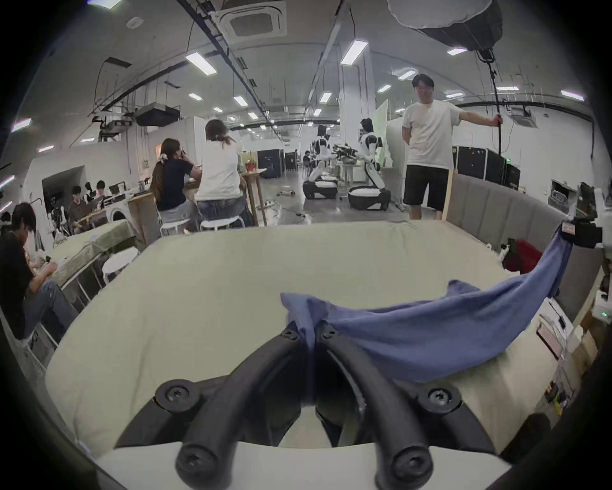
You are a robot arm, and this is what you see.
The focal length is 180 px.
What distance is there between the surface at (363, 245) and the surface at (227, 188)?
[A] 36 centimetres
[B] 61 centimetres
[C] 171 centimetres
[D] 102 centimetres

D

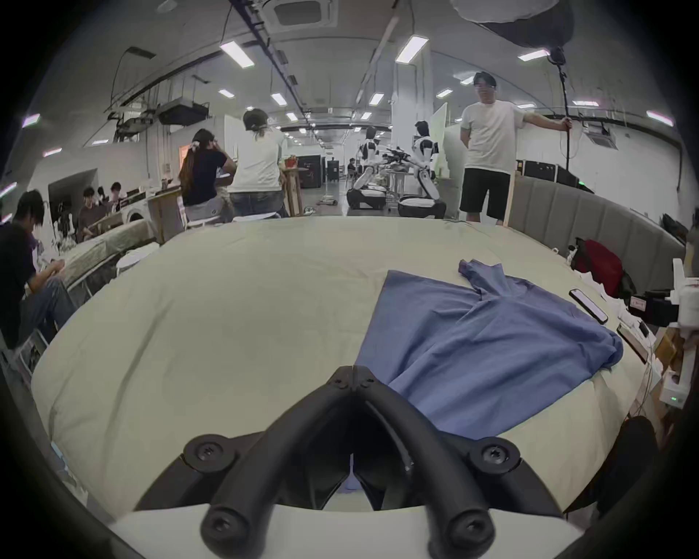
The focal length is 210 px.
What distance is there between the surface at (234, 280) and the surface at (521, 273)?
[A] 39 centimetres
[B] 79 centimetres
[C] 20 centimetres
[D] 159 centimetres

B

